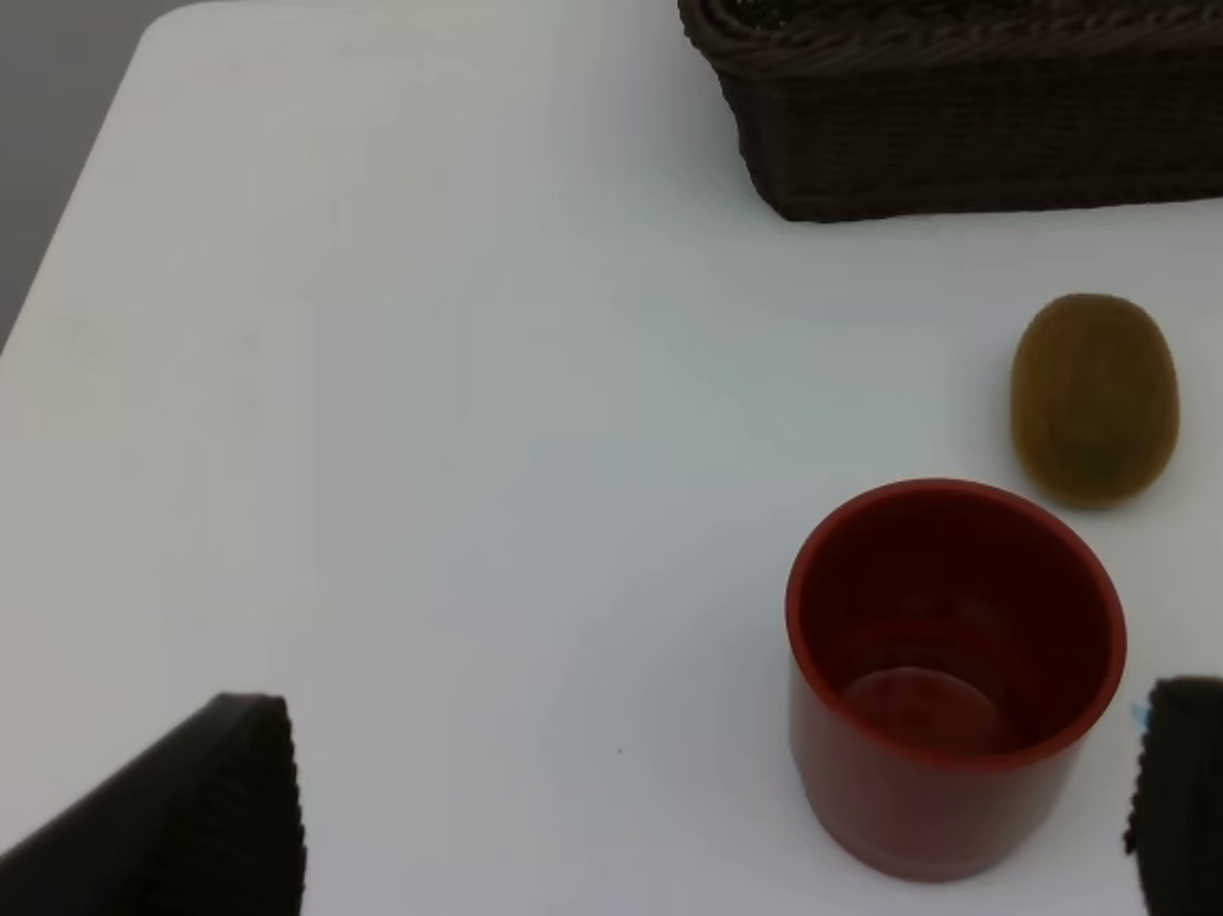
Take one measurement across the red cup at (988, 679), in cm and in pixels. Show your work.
Physical size ≈ 7.8 cm
Endpoints: (793, 679), (1119, 679)
Size in the image = 1119 − 793 = 326 px
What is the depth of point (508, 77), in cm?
62.8
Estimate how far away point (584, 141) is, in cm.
59.5
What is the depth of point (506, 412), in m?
0.492
